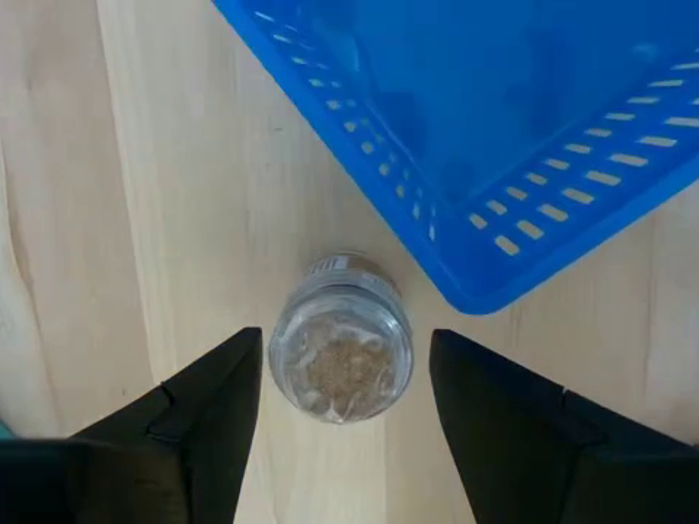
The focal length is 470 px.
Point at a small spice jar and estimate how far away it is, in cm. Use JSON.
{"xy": [341, 355], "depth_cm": 11.9}
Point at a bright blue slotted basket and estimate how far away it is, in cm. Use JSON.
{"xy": [519, 117], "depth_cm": 15.3}
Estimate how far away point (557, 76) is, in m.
0.149
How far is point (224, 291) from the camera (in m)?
0.182
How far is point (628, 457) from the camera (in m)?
0.052
